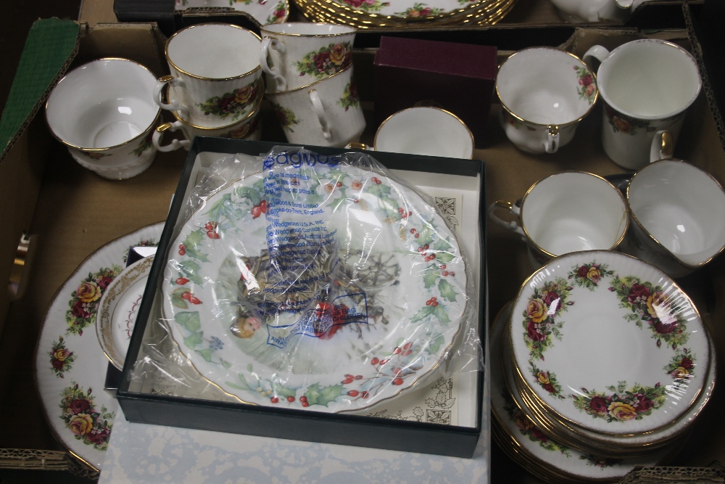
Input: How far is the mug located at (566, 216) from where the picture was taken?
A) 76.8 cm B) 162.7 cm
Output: A)
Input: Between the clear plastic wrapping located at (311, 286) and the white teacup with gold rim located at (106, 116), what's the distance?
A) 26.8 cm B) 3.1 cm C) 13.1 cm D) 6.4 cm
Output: A)
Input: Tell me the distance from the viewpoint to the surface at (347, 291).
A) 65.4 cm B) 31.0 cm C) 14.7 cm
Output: A)
